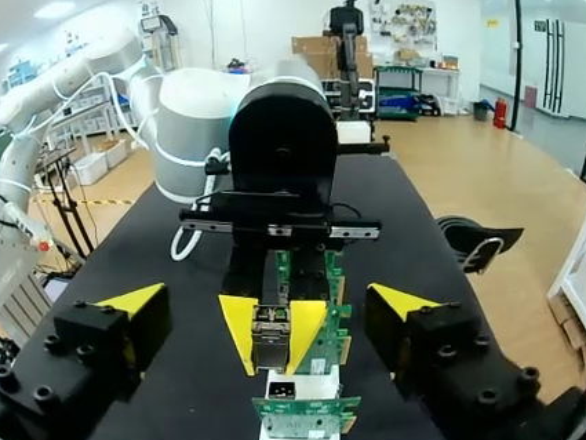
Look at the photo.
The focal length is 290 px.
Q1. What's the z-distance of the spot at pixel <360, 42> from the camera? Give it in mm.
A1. Around 2848 mm.

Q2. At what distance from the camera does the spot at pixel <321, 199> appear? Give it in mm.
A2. Maybe 203 mm.

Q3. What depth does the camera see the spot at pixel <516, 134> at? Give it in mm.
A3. I'd estimate 3081 mm.

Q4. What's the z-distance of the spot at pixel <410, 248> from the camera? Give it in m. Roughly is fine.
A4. 0.47 m or so.

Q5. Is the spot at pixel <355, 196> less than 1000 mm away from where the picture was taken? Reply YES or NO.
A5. YES

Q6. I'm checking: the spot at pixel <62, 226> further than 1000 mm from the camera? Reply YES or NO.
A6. YES

